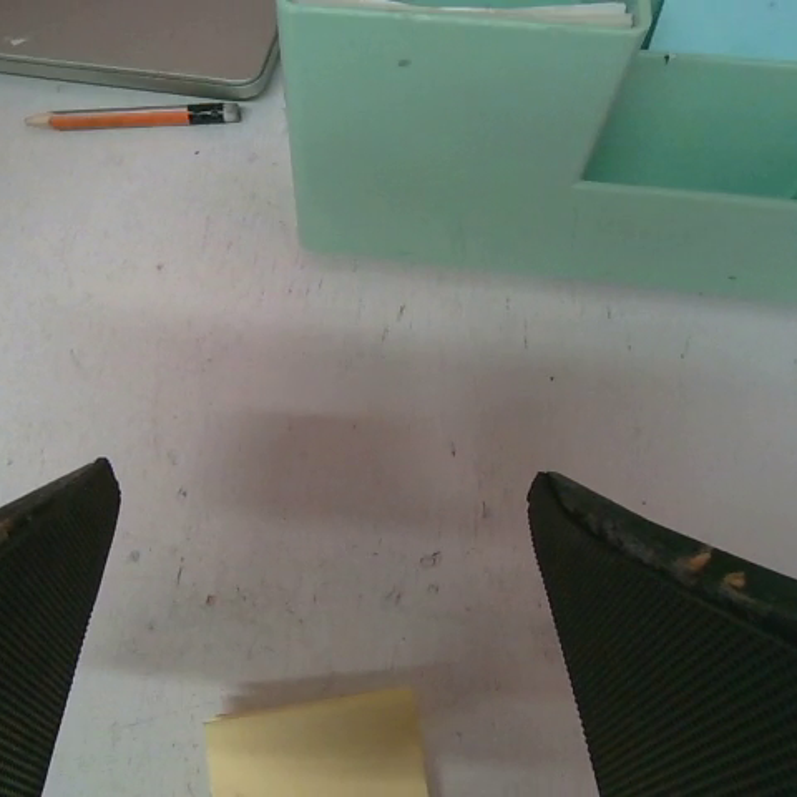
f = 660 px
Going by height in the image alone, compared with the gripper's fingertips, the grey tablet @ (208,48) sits higher.
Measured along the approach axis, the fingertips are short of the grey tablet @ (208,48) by 19.6 centimetres.
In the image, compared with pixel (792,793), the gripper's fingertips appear higher.
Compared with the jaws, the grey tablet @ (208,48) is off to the left.
